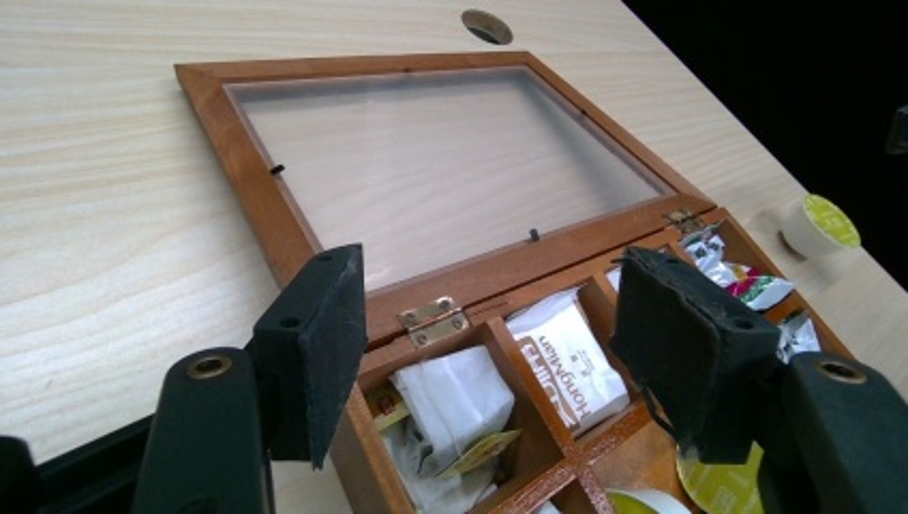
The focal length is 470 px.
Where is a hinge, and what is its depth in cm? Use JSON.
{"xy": [435, 320], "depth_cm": 17.5}
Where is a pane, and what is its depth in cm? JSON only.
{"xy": [440, 161], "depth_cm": 29.6}
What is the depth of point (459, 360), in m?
0.18
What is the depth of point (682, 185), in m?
0.29
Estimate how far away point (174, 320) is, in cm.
19.0
